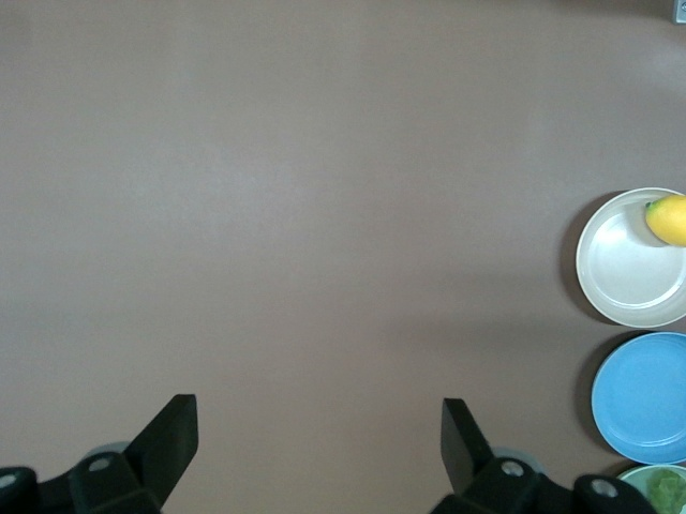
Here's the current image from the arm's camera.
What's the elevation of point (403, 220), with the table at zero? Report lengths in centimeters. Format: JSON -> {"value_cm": 0.0}
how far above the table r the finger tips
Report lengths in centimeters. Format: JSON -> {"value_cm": 45.3}
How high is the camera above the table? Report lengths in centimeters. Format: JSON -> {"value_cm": 61.1}
